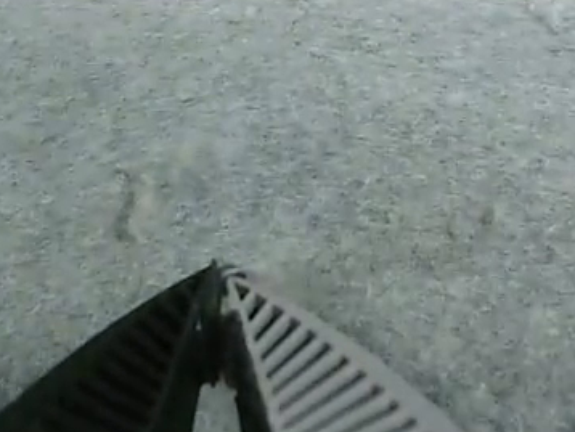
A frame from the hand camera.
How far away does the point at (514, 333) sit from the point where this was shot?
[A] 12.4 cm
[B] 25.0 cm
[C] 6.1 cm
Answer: B
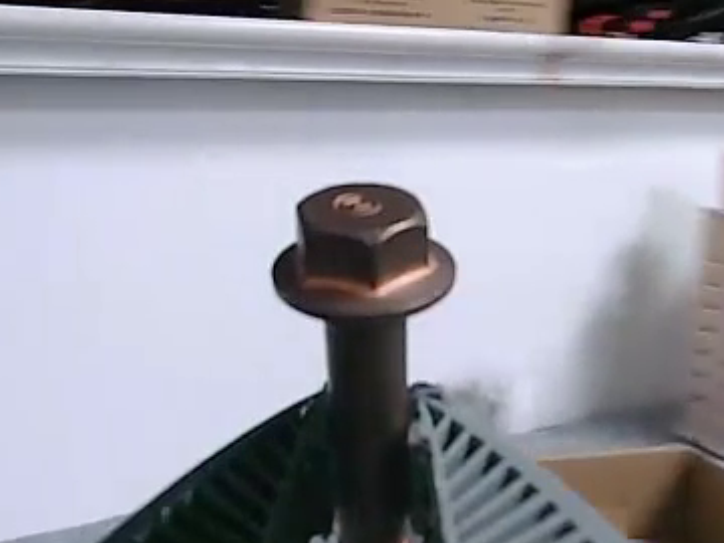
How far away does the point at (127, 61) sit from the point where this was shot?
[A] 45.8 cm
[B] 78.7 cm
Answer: A
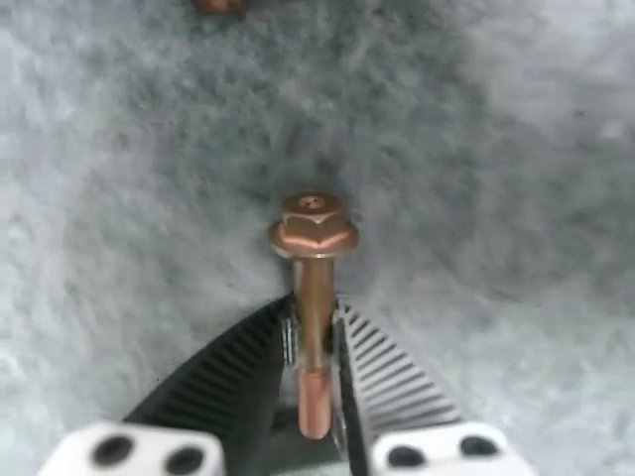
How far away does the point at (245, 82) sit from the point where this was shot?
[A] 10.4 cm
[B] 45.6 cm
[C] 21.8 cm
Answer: A
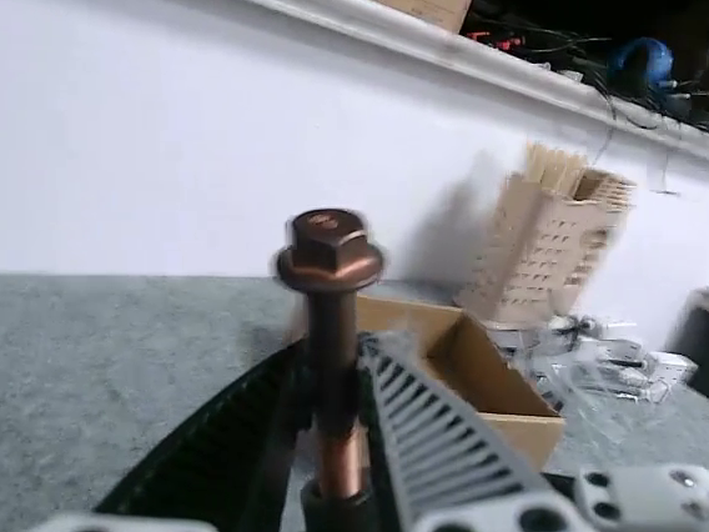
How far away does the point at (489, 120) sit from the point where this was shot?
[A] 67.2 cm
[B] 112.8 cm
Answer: A
